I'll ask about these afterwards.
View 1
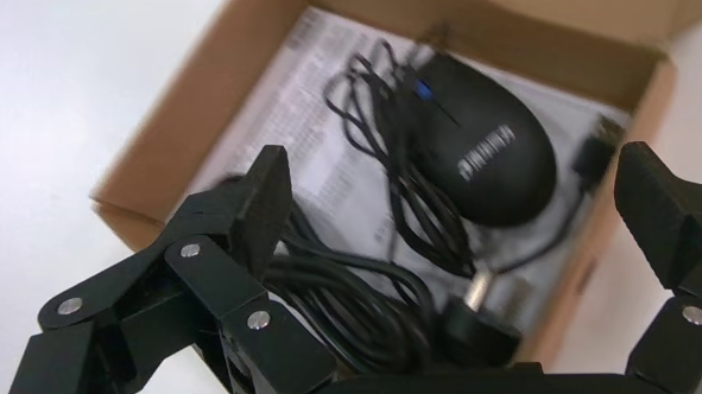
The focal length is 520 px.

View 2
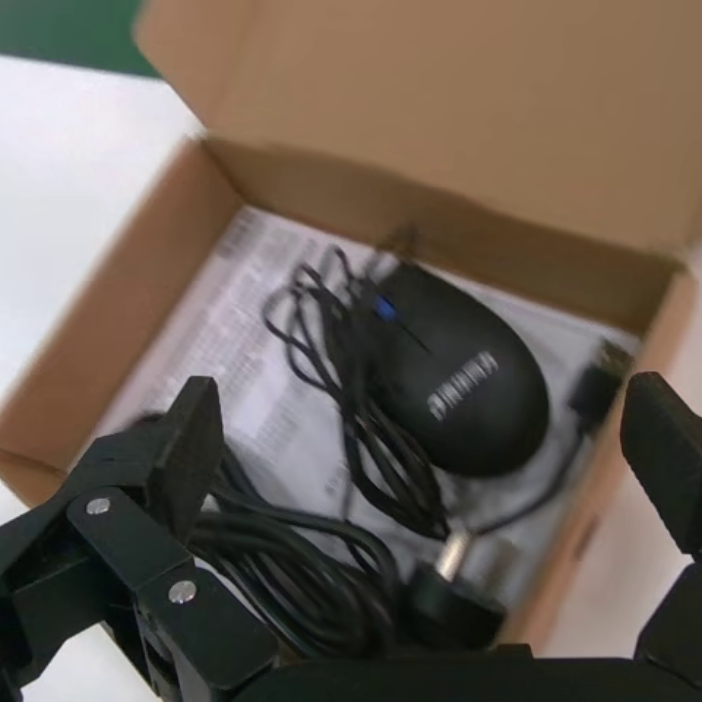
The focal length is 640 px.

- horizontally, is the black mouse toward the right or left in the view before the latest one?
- right
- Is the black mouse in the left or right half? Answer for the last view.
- right
